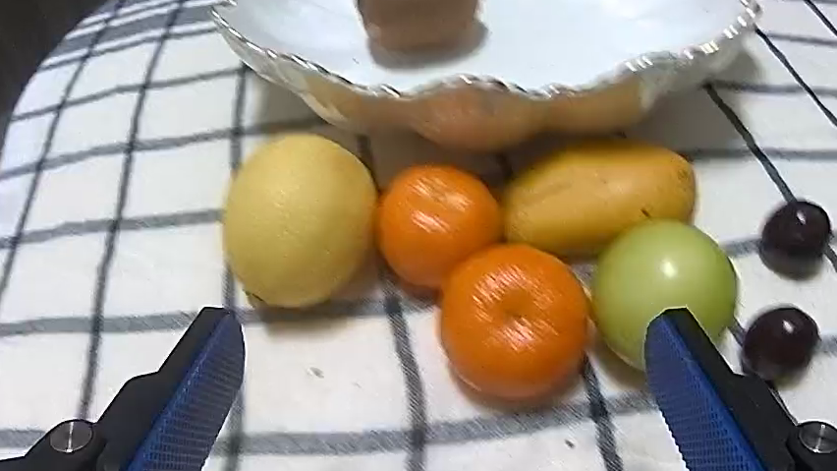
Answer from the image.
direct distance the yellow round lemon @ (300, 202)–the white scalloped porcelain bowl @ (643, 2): 23.9 cm
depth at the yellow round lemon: 19.5 cm
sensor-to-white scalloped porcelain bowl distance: 33.3 cm
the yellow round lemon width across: 5.2 cm
